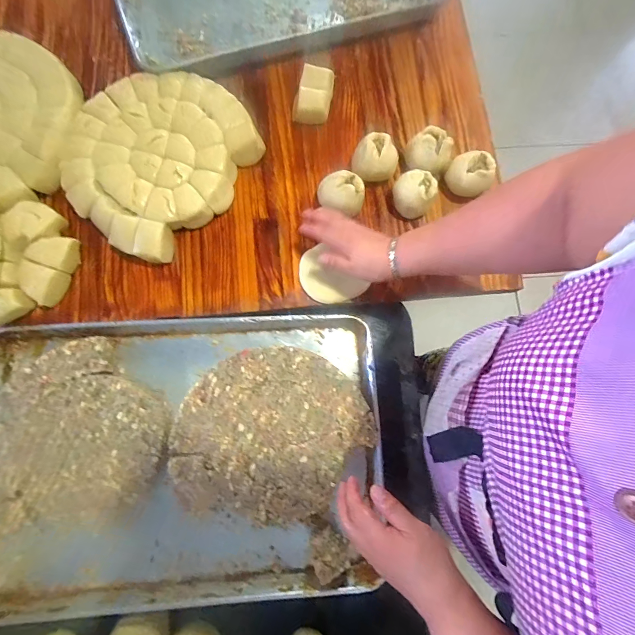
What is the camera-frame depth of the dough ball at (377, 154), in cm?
58.9
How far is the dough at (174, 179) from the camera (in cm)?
57.3
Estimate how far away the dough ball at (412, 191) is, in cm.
57.6
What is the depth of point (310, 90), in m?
0.575
